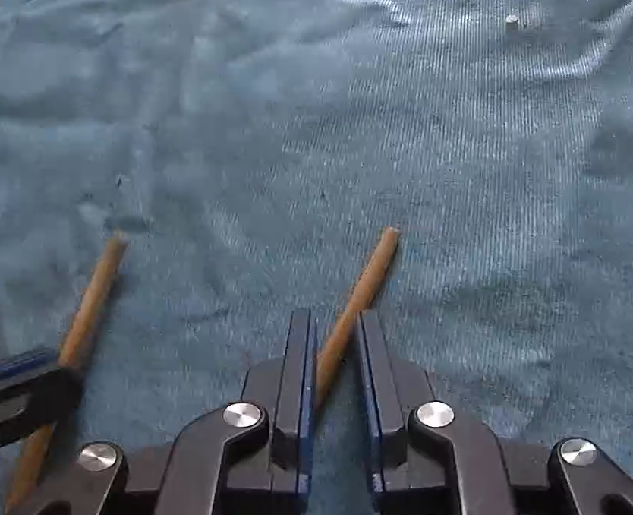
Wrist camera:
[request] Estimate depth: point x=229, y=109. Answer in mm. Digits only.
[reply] 173
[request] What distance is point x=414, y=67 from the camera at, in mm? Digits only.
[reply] 162
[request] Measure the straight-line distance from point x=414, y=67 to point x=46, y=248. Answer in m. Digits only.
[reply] 0.162
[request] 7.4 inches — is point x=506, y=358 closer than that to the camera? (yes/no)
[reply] Yes
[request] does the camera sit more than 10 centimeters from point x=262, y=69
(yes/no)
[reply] Yes
